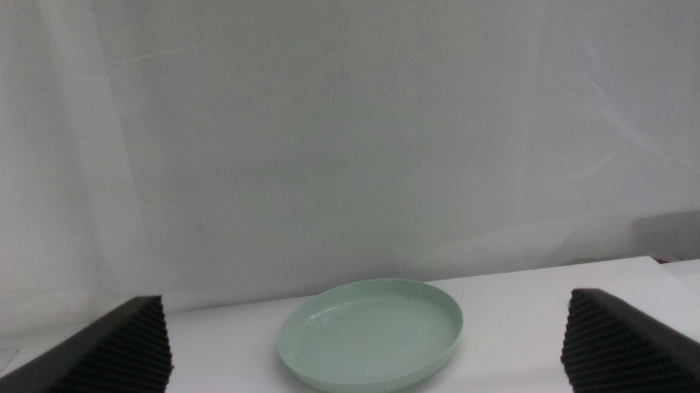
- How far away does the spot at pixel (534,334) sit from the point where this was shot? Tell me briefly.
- The depth of the spot at pixel (534,334) is 48 centimetres.
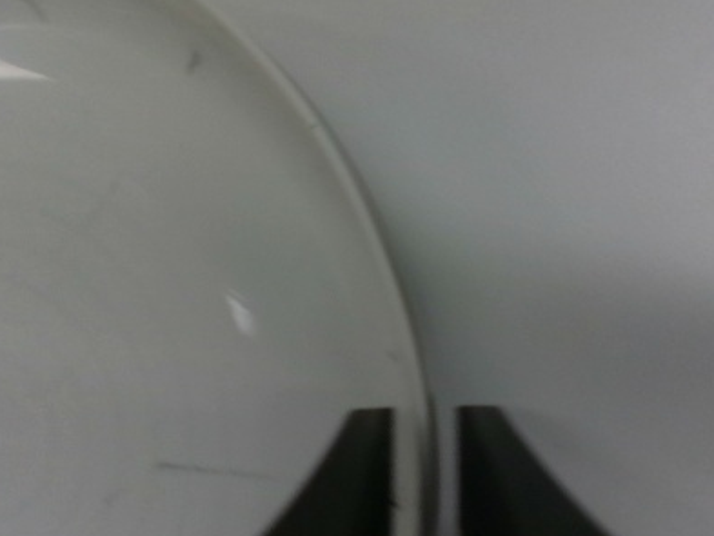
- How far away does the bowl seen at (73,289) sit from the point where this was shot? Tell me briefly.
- The depth of the bowl seen at (73,289) is 15 centimetres.
